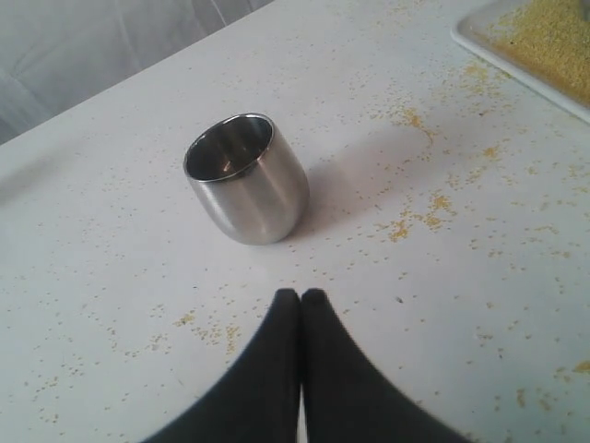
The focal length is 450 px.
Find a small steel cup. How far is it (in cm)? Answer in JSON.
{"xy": [244, 173], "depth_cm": 27.7}
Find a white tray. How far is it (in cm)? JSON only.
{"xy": [470, 32], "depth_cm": 42.5}
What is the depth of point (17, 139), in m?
0.689
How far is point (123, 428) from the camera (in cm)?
27.1
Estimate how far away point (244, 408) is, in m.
0.067
